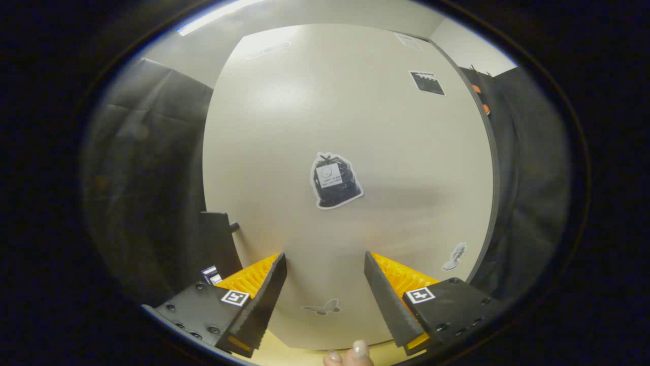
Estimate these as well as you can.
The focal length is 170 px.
Q: What is the direct line distance between the faint butterfly sticker at column 323, row 311 and the large pale cabinet door at column 304, row 117 in inches? Just the number.
A: 10.0
Q: For this image, determine the depth of the spot at pixel column 272, row 215. Report lengths in inches. Just the number.
A: 6.0
Q: how far is the spot at pixel column 319, row 264 from the spot at pixel column 272, row 215 in real life
Report lengths in inches. Just the number.
A: 2.9
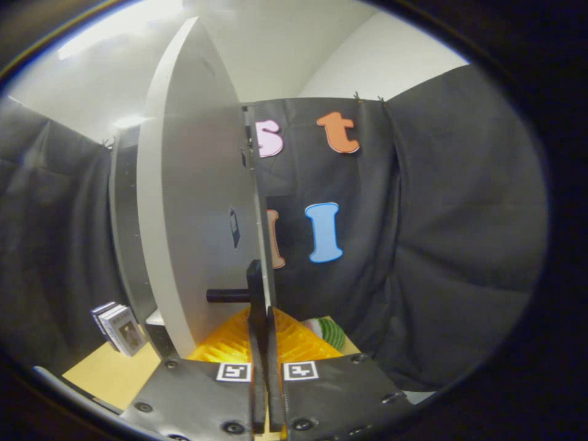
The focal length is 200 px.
Q: What is the direct line distance between the spot at pixel column 89, row 222 and the cabinet at column 124, row 202 in inches? Just the number.
A: 25.8
Q: For this image, determine the depth of the cabinet at column 124, row 202. Report lengths in inches. Just the number.
A: 15.3
Q: how far is the spot at pixel column 420, row 264 from the spot at pixel column 275, row 135 in real life
Report lengths in inches. Just the number.
A: 41.3
